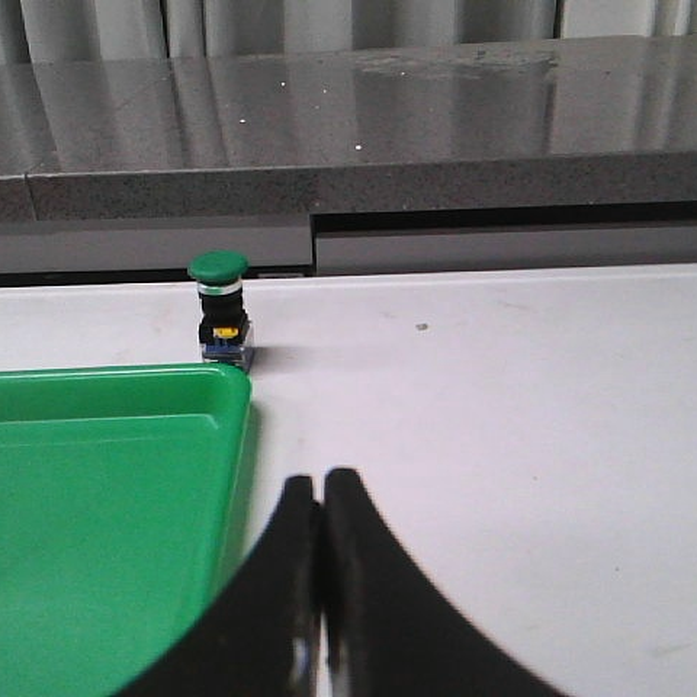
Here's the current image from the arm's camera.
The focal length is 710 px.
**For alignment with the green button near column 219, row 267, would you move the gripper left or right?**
left

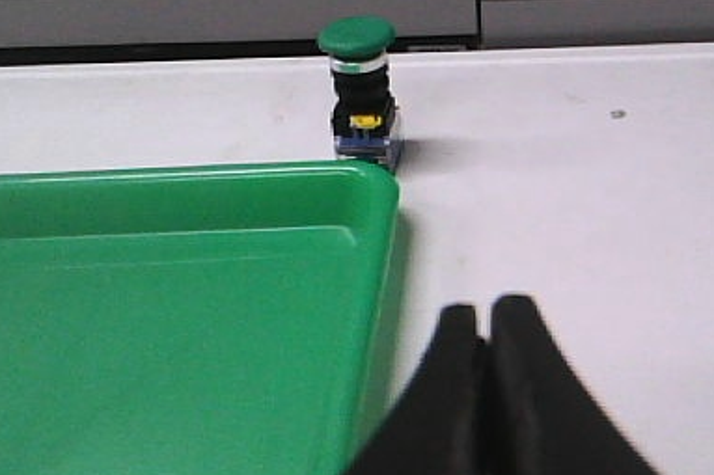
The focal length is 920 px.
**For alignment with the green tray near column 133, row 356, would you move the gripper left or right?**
left

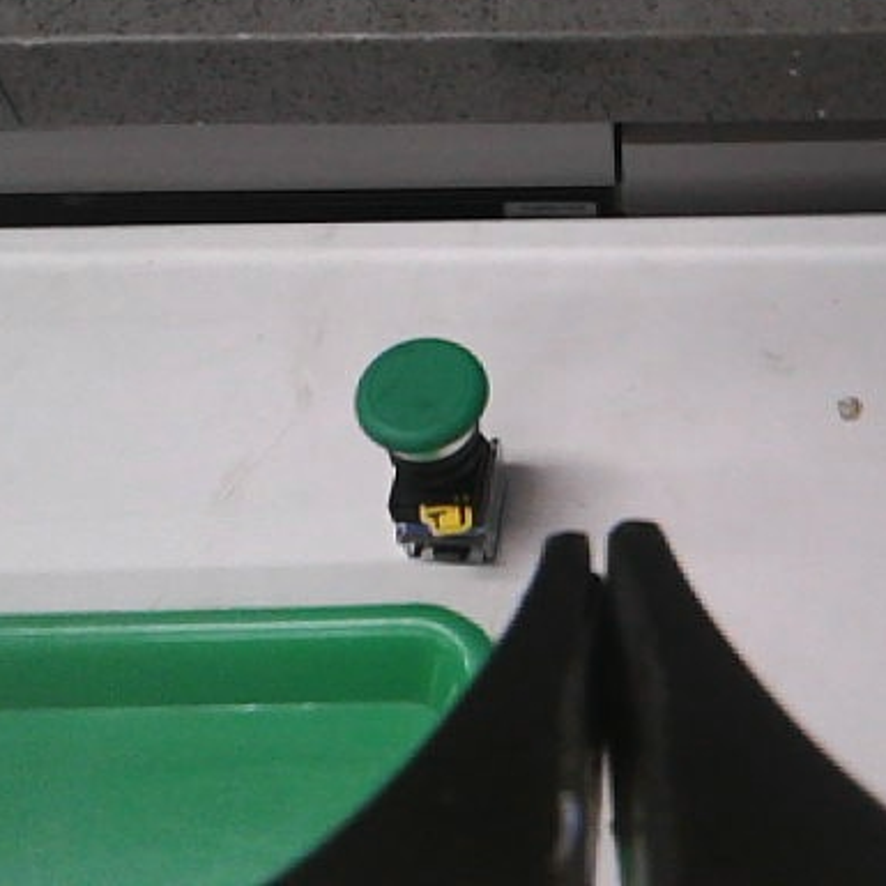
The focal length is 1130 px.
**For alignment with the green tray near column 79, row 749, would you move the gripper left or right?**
left

